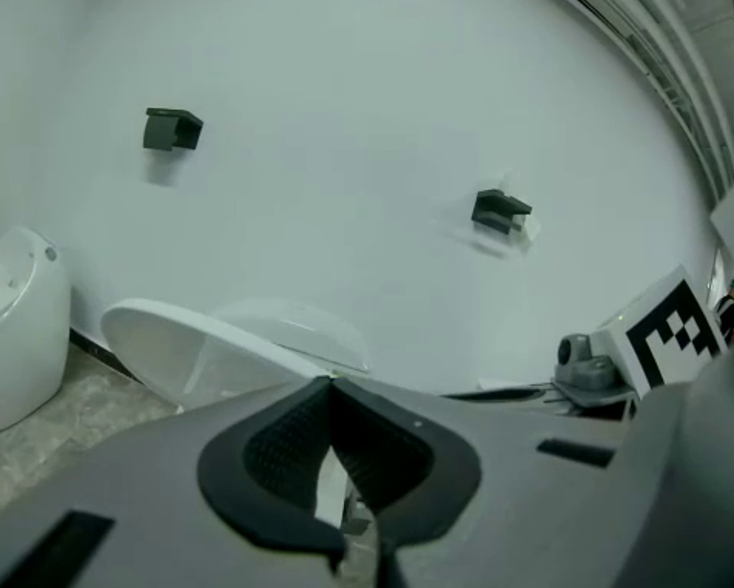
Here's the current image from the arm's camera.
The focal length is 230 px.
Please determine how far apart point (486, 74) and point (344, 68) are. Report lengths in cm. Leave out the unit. 54.1
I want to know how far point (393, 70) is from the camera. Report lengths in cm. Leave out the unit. 57.9
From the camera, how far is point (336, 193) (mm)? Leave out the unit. 669
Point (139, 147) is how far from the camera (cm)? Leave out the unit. 50.0
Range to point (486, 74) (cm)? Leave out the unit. 61.9
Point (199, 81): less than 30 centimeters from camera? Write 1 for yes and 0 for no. 0
